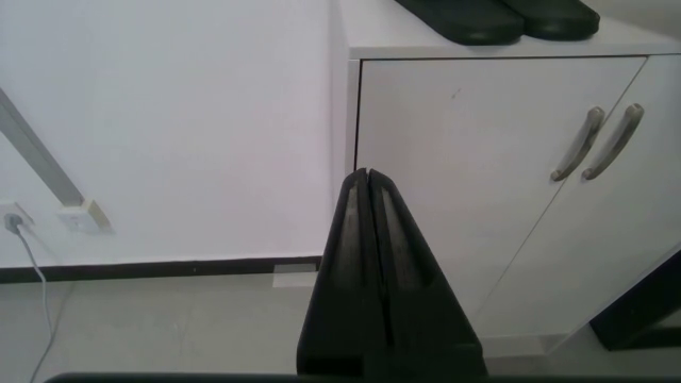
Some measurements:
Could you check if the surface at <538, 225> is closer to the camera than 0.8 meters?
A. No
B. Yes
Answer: B
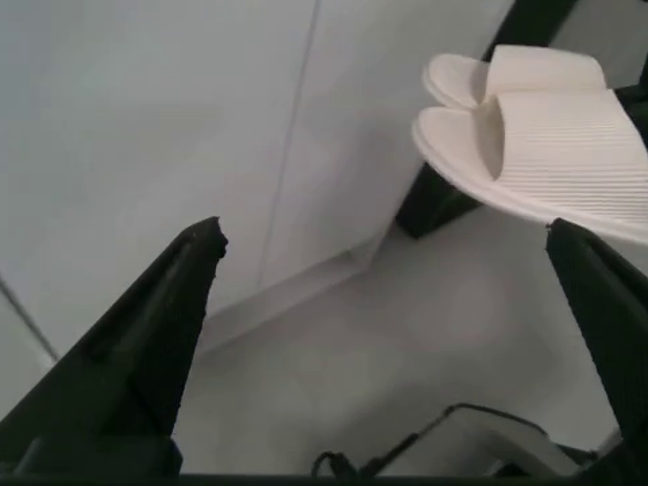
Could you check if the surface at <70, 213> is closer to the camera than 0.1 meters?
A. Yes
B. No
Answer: B
